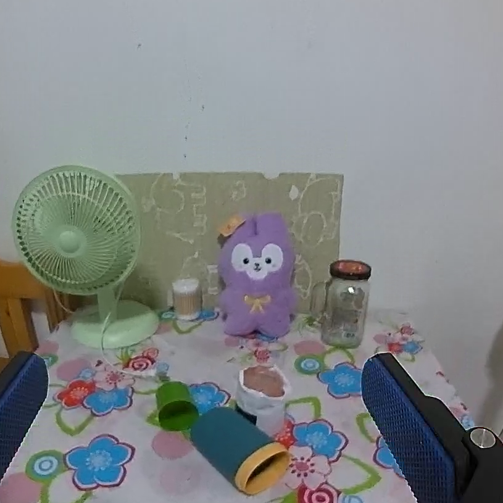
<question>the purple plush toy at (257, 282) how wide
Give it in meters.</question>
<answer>0.135 m</answer>
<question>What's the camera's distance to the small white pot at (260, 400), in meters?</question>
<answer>0.407 m</answer>
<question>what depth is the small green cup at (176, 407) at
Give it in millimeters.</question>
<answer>469 mm</answer>
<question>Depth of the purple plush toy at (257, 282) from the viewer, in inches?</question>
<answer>25.8 in</answer>
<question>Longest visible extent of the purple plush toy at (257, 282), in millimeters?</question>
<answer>224 mm</answer>
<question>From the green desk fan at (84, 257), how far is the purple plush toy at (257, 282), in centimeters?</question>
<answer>29.3 cm</answer>
